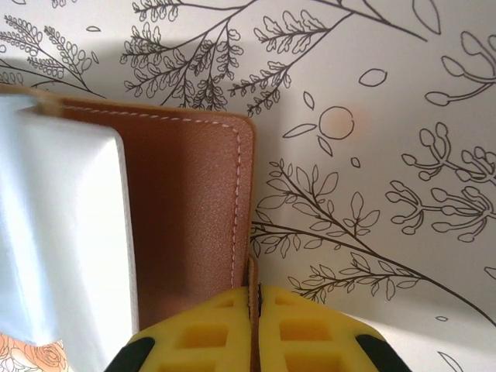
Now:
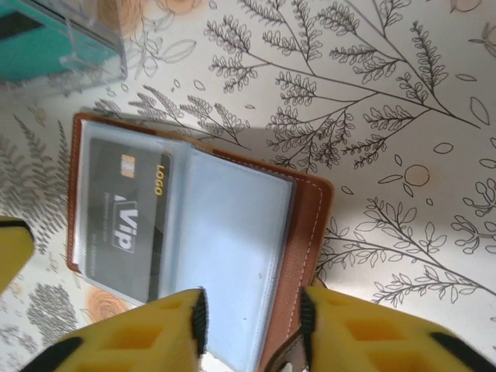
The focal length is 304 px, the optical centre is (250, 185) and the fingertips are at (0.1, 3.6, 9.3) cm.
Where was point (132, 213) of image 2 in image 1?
out of view
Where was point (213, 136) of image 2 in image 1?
[52, 79]
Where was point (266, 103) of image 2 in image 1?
[115, 21]
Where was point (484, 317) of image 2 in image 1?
[429, 316]
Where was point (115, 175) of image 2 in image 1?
out of view
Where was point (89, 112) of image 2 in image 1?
out of view
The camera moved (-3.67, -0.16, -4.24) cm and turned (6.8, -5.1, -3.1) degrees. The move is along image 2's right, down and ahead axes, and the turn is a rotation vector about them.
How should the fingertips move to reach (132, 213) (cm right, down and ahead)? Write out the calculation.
Same point in image 1: out of view, so can't triangulate
Estimated depth ≈ 16.4 cm
Right of the camera = (x - centre x) · depth / focal length = (132 - 250) · 16.4 / 304 = -6.4 cm
Down from the camera = (y - centre y) · depth / focal length = (213 - 185) · 16.4 / 304 = 1.5 cm
Offset = (right, down, depth) - fingertips = (-6.4, 1.5, 16.4) - (0.1, 3.6, 9.3) = (-6.5, -2.1, 7.1) cm
Would the fingertips close on that exact spot? no
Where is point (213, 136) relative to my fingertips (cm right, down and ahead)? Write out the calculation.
Same point in image 1: (52, 79)
Lens distortion: small
Corrected for the turn = (52, 79) rotated by (-6.8, 5.1, 3.1) degrees = (99, 113)
Shift in x = 99 - 213 = -114 px
Pixels from centre = 99 - 250 = -151 px
Depth = (focal length · move right - pixels from centre · move ahead) / shift = (304 · (-3.67) - (-151) · (-4.24)) / (-114) = (-1115.68 - 640.24) / (-114) = -1755.92 / (-114) = 15.4 cm
Right of the camera = (x - centre x) · depth / focal length = (213 - 250) · 15.4 / 304 = -1.9 cm
Down from the camera = (y - centre y) · depth / focal length = (136 - 185) · 15.4 / 304 = -2.5 cm
Offset = (right, down, depth) - fingertips = (-1.9, -2.5, 15.4) - (0.1, 3.6, 9.3) = (-2.0, -6.1, 6.1) cm
Would the fingertips close on that exact spot? no
